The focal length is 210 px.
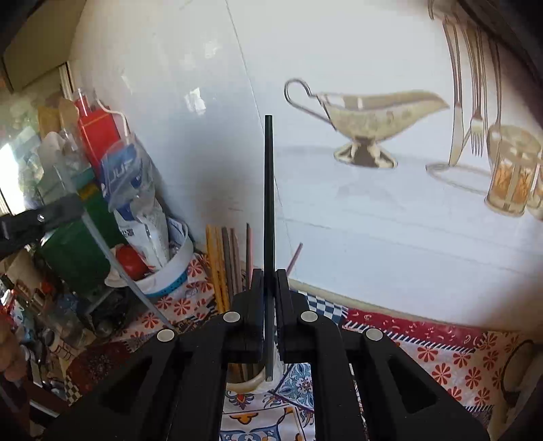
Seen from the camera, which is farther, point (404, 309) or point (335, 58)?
point (404, 309)

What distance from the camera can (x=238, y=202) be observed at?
0.978 feet

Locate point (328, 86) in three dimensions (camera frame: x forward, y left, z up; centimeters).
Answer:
(14.4, -5.4, 11.7)

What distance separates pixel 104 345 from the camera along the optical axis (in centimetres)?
29.6

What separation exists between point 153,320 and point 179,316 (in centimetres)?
5.4

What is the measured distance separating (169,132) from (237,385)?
0.364m

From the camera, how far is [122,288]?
35.8cm

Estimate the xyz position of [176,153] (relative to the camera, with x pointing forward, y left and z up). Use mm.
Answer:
(314, 148, 117)

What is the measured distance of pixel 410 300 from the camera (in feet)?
0.708

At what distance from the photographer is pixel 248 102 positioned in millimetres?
195

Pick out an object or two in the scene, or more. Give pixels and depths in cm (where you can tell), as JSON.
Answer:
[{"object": "patterned cloth", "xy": [441, 359]}, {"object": "dark chopstick", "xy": [269, 190]}, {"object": "cream cup", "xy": [249, 381], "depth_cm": 17.3}]

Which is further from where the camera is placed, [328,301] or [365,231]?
[328,301]

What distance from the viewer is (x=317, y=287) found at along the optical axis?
1.008ft

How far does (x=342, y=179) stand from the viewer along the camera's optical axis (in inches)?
7.52

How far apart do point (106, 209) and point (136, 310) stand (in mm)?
245

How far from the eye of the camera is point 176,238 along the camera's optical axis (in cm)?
40.7

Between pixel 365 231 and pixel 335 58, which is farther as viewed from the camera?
pixel 365 231

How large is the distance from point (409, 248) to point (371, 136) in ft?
0.406
